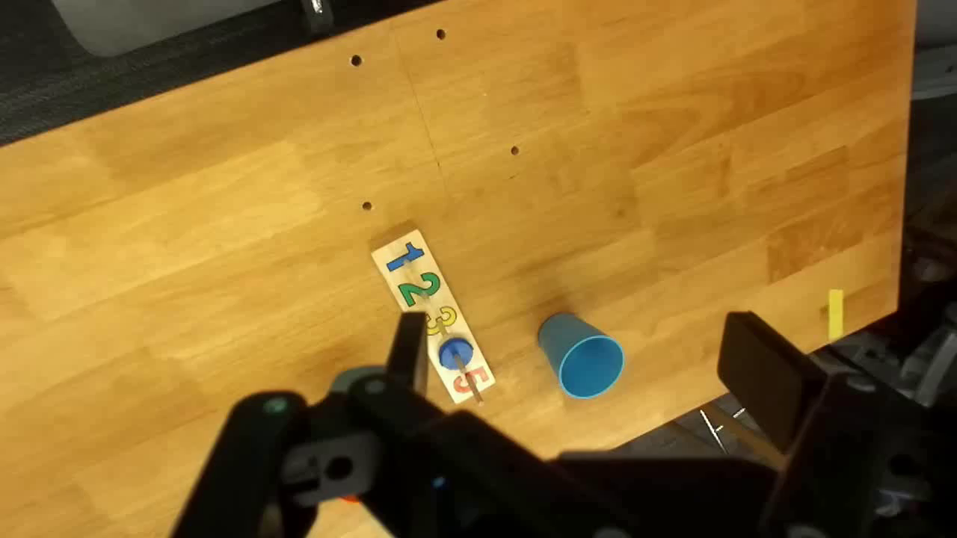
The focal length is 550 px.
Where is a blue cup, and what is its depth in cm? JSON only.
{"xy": [589, 370], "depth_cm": 62.1}
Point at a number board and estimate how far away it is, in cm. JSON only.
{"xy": [404, 258], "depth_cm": 55.7}
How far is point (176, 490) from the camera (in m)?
0.578
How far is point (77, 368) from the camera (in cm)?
50.7
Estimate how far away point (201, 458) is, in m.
0.573
